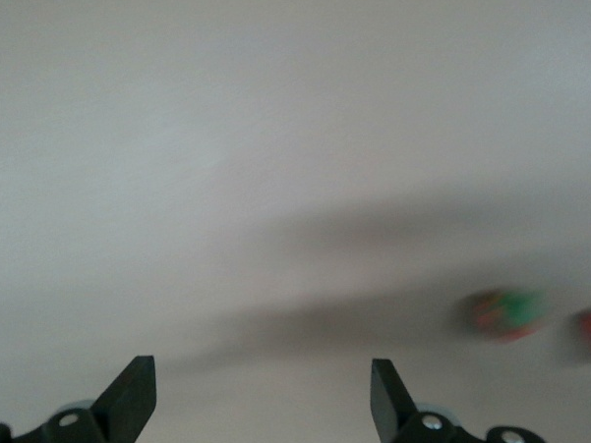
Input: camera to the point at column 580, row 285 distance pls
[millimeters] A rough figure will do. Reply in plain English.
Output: The range from the camera to the point at column 580, row 285 is 247 millimetres.
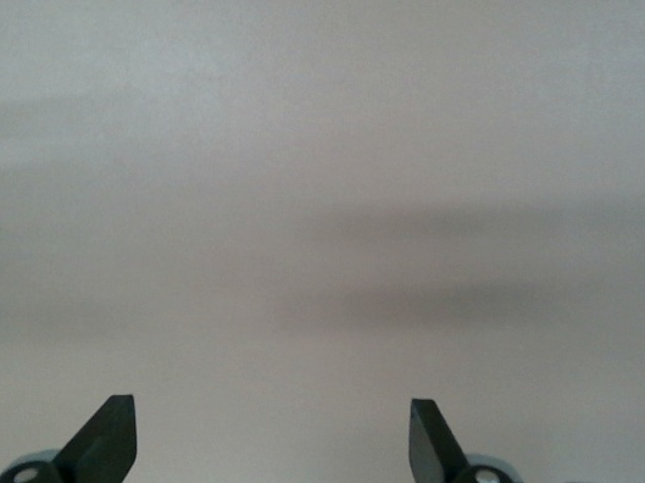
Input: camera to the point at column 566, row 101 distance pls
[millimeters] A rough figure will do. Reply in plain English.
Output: The range from the camera to the point at column 566, row 101 is 409 millimetres.
